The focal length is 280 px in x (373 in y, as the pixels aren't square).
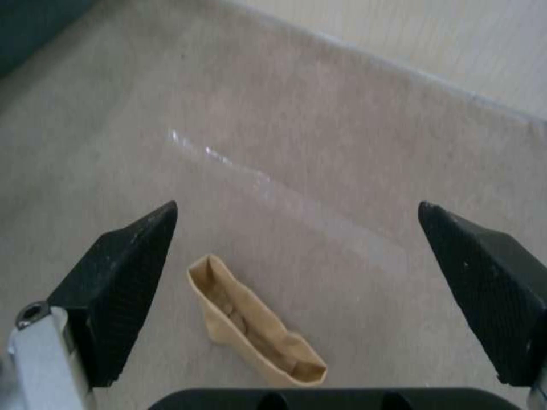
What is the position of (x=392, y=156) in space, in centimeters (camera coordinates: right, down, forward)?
(25.3, -7.9, 59.5)

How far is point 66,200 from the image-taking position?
49.4 centimetres

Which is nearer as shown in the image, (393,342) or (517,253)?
(517,253)

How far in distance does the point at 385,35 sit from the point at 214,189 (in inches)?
20.70

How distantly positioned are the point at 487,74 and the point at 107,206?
867mm

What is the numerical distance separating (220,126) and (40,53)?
1.576 ft

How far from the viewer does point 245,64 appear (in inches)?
27.23

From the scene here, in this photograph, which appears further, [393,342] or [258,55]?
[258,55]

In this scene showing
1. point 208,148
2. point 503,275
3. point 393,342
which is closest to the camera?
point 503,275

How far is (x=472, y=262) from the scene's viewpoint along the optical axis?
3.57 inches

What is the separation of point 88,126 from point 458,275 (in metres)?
0.67

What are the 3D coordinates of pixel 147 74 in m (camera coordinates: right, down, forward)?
(-0.299, -0.231, 0.653)

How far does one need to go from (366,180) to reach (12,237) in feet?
2.08

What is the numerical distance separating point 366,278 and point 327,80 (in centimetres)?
39.0

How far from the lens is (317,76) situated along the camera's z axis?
0.69m

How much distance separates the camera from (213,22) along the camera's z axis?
0.77m

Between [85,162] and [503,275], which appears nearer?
[503,275]

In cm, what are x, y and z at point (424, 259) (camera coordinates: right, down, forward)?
(27.3, 7.3, 50.3)

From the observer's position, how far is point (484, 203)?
56.6 centimetres

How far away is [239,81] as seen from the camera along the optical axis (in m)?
0.66

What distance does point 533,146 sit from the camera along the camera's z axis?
0.65 metres

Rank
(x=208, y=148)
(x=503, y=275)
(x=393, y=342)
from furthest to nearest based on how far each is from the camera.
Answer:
1. (x=208, y=148)
2. (x=393, y=342)
3. (x=503, y=275)

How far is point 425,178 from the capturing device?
57.9cm
